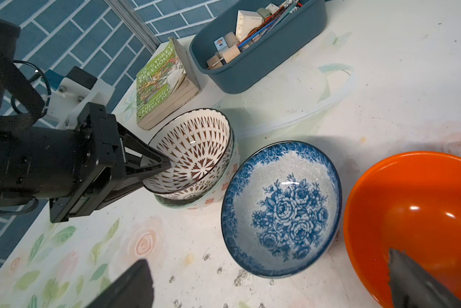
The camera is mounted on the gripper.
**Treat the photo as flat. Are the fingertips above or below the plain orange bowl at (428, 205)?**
below

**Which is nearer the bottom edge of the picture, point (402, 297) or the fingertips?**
point (402, 297)

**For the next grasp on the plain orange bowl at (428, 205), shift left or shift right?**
right

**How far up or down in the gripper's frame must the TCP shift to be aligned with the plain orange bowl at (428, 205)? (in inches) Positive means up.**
-2.3

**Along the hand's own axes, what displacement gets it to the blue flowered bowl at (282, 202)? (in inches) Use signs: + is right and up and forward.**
[0.7, -4.1, 5.7]

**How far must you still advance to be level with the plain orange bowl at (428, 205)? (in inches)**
3.7

